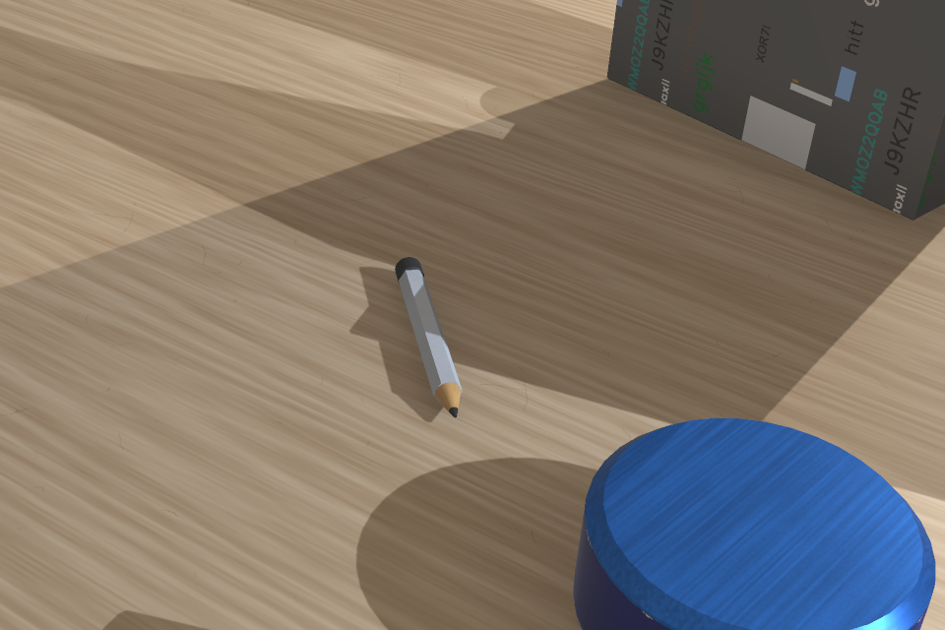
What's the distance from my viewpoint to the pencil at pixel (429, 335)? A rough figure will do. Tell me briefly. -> The pencil at pixel (429, 335) sits about 422mm away.
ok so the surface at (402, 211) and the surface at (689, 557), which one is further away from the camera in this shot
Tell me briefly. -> The farther one is the surface at (402, 211).
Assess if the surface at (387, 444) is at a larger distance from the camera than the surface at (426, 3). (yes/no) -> No.
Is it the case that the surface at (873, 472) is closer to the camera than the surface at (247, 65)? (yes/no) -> Yes.
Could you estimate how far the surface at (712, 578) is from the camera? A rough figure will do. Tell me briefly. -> Around 301mm.
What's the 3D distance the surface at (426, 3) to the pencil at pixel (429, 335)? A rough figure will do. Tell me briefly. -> The distance is about 322mm.
